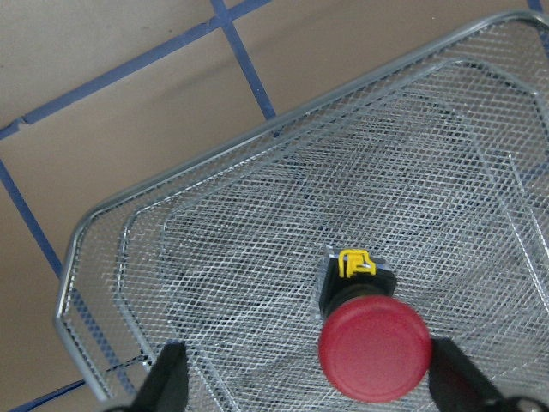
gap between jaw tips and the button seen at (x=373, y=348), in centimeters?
3.1

